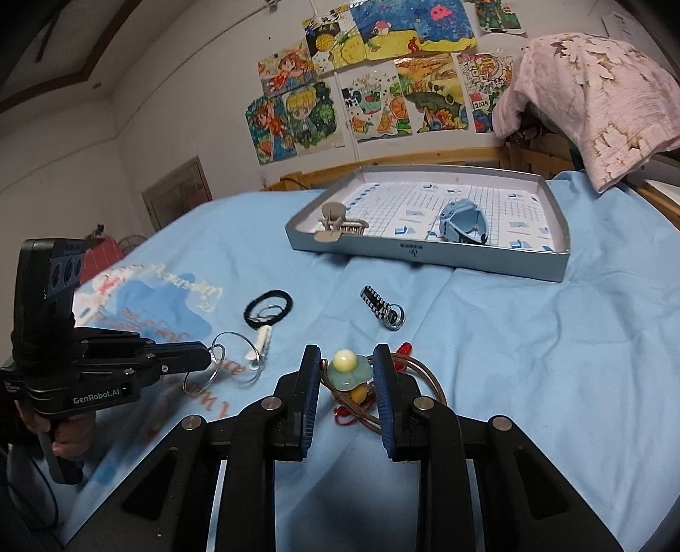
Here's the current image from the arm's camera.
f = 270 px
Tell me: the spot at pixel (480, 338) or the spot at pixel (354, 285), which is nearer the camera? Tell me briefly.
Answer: Going with the spot at pixel (480, 338).
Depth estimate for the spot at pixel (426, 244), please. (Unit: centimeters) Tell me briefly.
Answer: The spot at pixel (426, 244) sits about 25.3cm away.
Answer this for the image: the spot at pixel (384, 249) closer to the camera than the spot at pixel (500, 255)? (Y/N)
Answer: N
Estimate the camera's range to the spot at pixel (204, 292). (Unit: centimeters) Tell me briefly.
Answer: Depth: 33.1cm.
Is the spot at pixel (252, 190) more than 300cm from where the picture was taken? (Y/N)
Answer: N
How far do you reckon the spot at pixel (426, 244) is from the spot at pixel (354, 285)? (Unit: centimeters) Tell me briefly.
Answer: Around 8.5cm, point to point.
